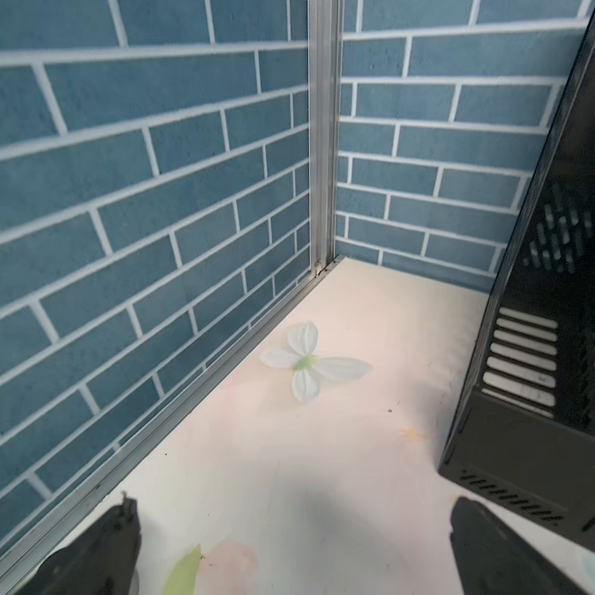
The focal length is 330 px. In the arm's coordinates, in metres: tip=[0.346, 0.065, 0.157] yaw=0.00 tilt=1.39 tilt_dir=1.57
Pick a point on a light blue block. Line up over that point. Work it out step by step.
Light blue block: pixel (28, 187)
Going straight down, the gripper lands: below the picture
Gap right in the picture: about -0.170 m
Gap up in the picture: about 0.170 m
Picture right, in the arm's axes = (cos(yaw), sin(yaw)) = (cos(0.00), sin(0.00)) = (1.000, 0.000)
Picture up, in the arm's axes = (-sin(yaw), cos(yaw)) = (0.000, 1.000)
Move = gap right * picture right + gap up * picture up = -0.170 * (1.000, 0.000) + 0.170 * (0.000, 1.000) = (-0.170, 0.170) m
Target = tip + move = (0.346, 0.065) + (-0.170, 0.170) = (0.176, 0.235) m
Distance to move = sqrt((-0.170)^2 + 0.170^2) = 0.240 m
Lined up to begin with (within 0.02 m)? 0.240 >= 0.02, so no
